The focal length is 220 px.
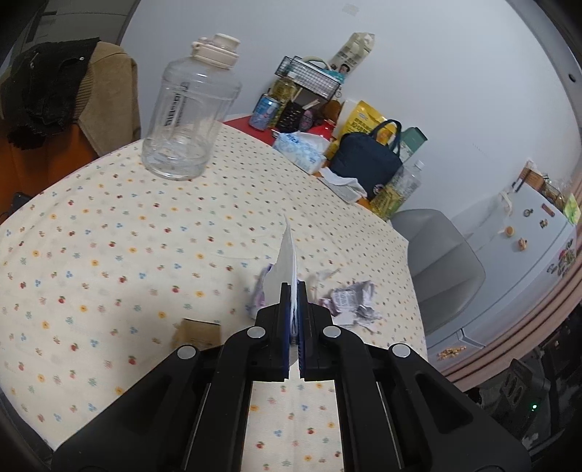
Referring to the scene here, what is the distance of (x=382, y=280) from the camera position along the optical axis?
1.388 feet

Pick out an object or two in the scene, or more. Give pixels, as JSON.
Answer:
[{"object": "white tissue", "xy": [287, 258]}]

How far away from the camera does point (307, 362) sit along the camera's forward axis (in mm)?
63

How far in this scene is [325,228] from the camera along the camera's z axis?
44.6cm

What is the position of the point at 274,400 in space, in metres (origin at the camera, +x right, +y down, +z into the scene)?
(-0.015, 0.160, 0.168)

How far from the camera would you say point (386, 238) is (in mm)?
587

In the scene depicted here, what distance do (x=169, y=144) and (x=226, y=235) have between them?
16.2 centimetres

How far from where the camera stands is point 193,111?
250 millimetres

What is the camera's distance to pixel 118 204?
219 mm

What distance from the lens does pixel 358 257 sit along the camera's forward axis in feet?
1.42

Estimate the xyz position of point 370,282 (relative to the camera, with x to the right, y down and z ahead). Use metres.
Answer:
(0.106, 0.067, 0.279)

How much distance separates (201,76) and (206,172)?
0.583 ft

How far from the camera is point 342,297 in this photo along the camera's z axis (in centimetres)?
28.0

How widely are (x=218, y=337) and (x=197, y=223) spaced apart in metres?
0.15

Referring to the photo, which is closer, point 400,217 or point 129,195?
point 129,195

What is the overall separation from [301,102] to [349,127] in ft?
0.72

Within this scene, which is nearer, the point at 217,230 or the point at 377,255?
the point at 217,230

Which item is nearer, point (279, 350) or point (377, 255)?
point (279, 350)
